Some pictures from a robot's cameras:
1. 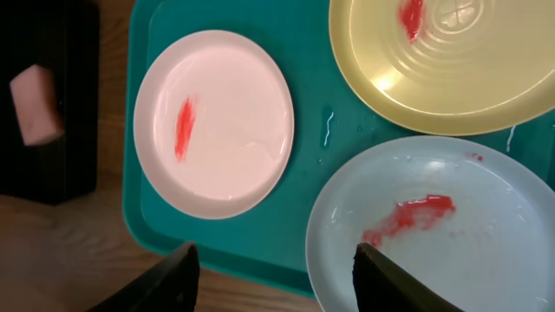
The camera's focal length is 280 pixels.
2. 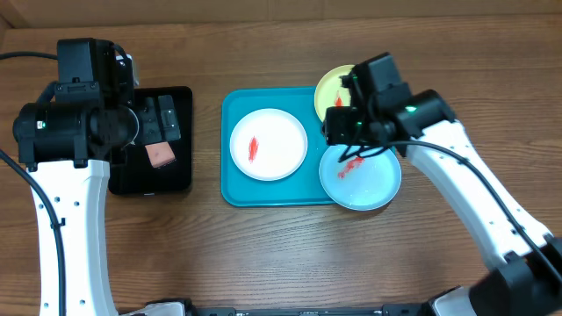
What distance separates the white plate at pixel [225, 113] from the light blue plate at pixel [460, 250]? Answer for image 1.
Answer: About 0.241 meters
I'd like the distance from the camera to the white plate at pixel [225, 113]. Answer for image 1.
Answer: About 0.295 meters
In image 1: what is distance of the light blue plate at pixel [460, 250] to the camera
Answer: About 0.215 meters
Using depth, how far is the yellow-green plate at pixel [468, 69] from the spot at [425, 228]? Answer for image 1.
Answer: About 0.128 meters
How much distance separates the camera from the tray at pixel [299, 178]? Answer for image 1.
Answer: About 0.271 meters
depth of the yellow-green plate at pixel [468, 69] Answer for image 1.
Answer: About 0.215 meters
